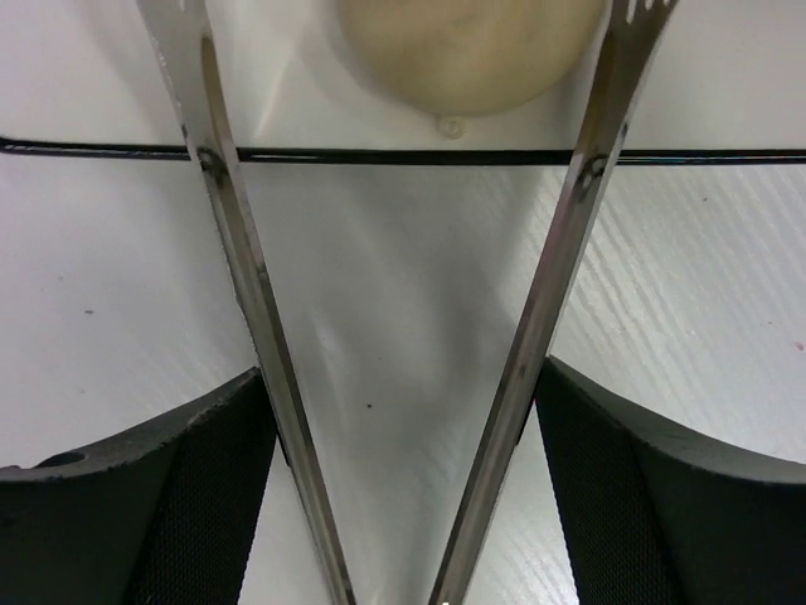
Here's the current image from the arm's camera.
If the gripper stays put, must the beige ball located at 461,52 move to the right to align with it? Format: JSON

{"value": false}

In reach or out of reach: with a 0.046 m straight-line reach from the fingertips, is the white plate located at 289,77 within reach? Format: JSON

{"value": false}

